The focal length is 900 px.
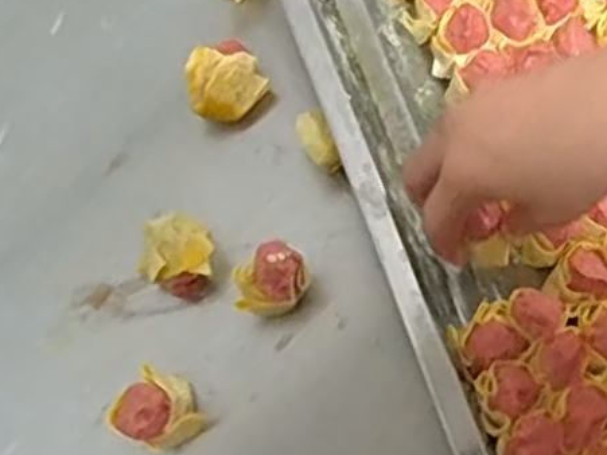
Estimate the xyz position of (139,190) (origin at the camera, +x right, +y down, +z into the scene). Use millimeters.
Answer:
(-88, -20, 518)

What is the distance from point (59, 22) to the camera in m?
0.55

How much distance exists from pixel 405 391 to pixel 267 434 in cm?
7.5

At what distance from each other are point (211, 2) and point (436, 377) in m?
0.26

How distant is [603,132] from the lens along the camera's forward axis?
0.33 meters

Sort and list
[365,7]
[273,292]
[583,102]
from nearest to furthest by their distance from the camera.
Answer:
[583,102] → [273,292] → [365,7]

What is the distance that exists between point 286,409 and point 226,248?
0.09 meters

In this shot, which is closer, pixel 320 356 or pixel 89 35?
pixel 320 356

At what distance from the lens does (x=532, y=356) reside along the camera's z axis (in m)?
0.42

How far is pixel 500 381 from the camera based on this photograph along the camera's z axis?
0.42 m

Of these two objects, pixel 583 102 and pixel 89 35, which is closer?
pixel 583 102

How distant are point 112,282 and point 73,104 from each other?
0.359ft

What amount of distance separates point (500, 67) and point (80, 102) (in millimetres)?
238

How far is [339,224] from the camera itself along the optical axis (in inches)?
19.70

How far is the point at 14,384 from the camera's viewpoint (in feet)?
1.63

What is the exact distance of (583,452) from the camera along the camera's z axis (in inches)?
16.03

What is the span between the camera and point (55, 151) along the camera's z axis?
0.53 metres

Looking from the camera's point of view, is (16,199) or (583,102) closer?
(583,102)

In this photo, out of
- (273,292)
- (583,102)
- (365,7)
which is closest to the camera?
(583,102)

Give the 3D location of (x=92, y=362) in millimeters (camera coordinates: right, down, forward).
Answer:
(-106, 70, 489)

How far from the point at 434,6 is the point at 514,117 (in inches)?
6.14

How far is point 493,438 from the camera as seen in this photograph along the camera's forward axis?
0.42 metres

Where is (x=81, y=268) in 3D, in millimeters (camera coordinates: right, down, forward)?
(-116, 22, 507)
